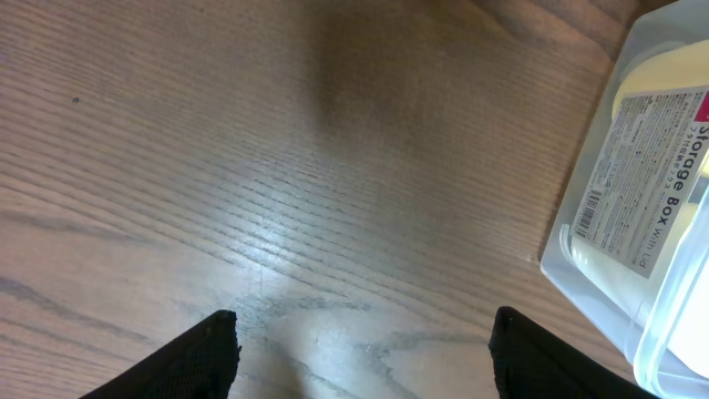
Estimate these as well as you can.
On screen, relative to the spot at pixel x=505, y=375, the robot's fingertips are higher.
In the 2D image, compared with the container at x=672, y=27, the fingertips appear lower.
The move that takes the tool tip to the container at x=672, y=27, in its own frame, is 17.5 cm to the right, 7.3 cm up and 15.1 cm forward.
